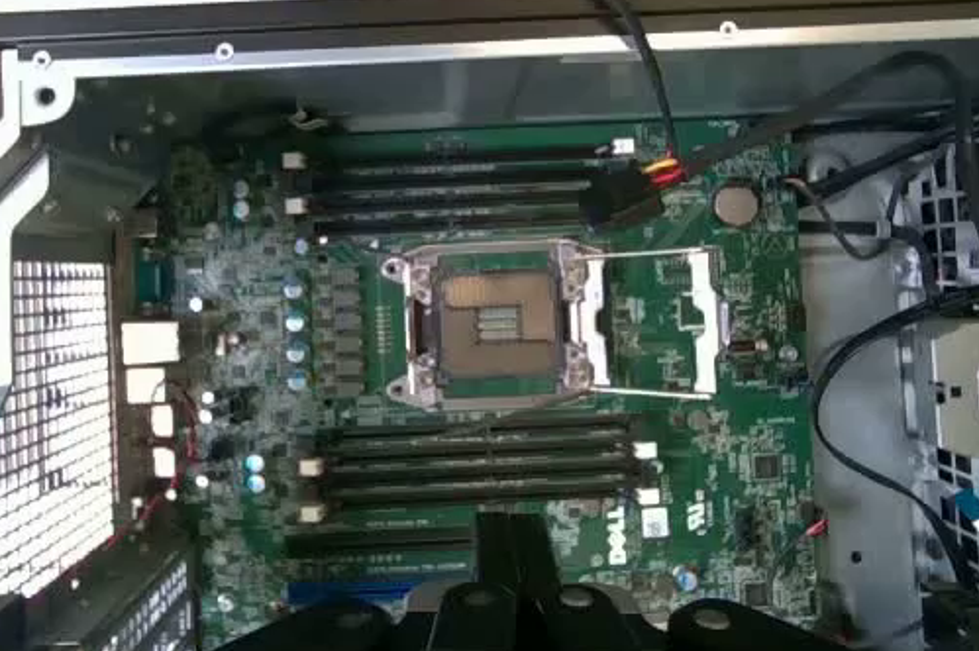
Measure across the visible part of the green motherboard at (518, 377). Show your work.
Real span ≈ 28.5 cm
Edge pixels: (190, 390), (803, 366)
Apparent span = √((803 − 190)² + (390 − 366)²) = 613 px
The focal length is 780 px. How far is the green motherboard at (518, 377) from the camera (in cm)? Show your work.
Depth = focal length × real span / apparent span = 780 × 28.5 / 613 = 36.3 cm
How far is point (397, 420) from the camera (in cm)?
35.7
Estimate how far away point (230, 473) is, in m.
0.36
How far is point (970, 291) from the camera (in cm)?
31.9
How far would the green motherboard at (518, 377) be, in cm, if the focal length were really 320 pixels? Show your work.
Depth = focal length × real span / apparent span = 320 × 28.5 / 613 = 14.9 cm
